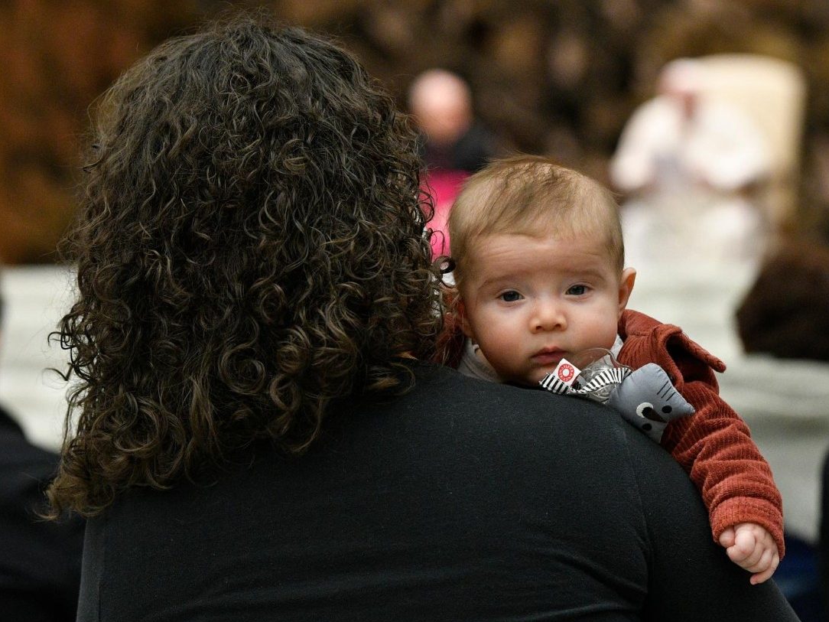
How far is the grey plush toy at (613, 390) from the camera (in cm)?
346.7
